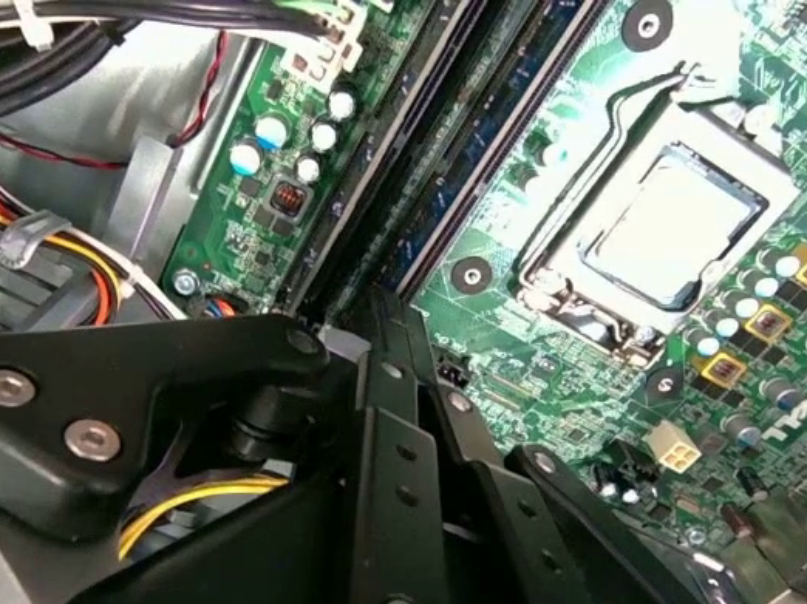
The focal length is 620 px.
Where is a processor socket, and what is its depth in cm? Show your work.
Position in the image: (677, 193)
Edge pixels: (587, 340), (721, 121)
Size in pixels = sqrt((721 - 587)^2 + (340 - 121)^2) = 257 px
Actual size: about 6.7 cm
Distance = focal length * actual size / size in pixels = 620 * 6.7 / 257 = 16.2 cm
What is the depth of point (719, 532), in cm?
22.8
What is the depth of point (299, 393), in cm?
11.1
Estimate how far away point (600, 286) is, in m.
0.176
